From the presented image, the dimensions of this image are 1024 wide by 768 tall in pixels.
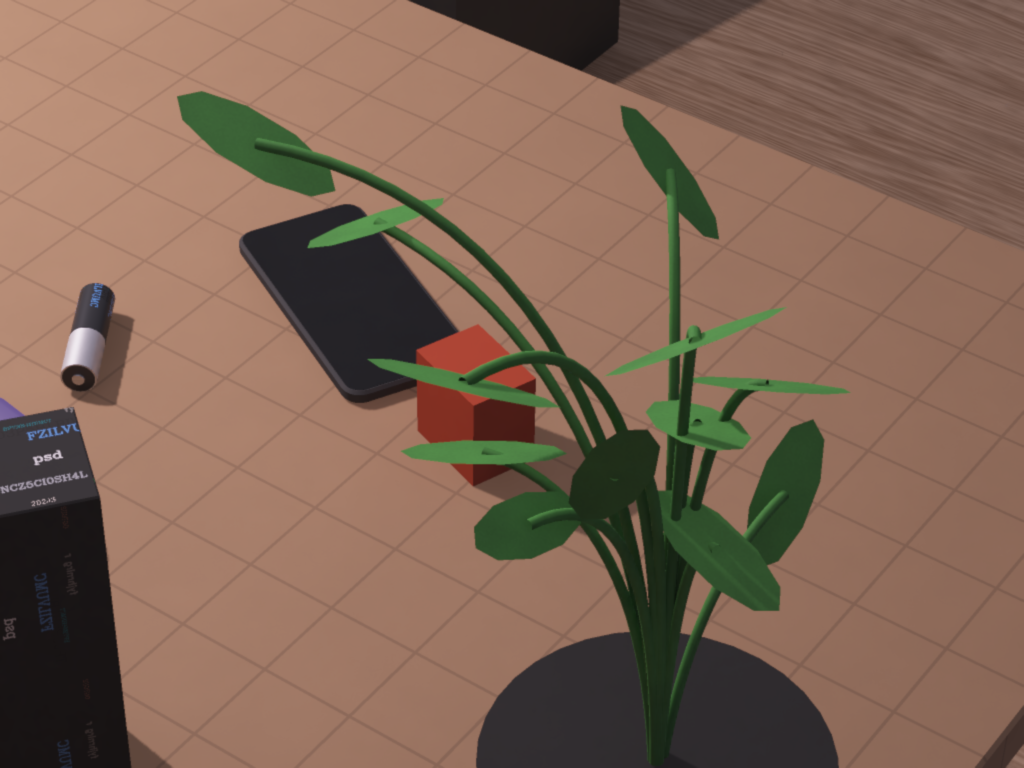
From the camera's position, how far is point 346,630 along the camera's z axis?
49.04 inches

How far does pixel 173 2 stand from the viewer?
164.0 centimetres

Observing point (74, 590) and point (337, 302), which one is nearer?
point (74, 590)

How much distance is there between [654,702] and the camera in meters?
1.000

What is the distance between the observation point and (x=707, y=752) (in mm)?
1030

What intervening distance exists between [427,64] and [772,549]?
639mm

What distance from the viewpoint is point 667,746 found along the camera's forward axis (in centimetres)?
102.4

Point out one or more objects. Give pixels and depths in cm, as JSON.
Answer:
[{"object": "battery", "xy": [87, 337], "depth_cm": 137.3}]

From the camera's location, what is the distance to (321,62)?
1594 millimetres

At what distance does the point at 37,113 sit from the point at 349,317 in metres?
0.264

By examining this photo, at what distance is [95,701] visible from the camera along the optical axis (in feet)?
3.661

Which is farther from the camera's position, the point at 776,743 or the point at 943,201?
the point at 943,201

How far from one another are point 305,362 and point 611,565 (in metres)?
0.447

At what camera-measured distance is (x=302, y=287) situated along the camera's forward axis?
1421 millimetres

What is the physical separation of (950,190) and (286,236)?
150.8 centimetres

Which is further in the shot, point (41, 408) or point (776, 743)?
point (41, 408)

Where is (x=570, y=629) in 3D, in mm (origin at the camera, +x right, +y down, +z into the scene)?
(26, 111, 1248)

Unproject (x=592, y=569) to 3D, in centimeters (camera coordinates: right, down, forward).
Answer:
(3.7, 8.6, 127.8)
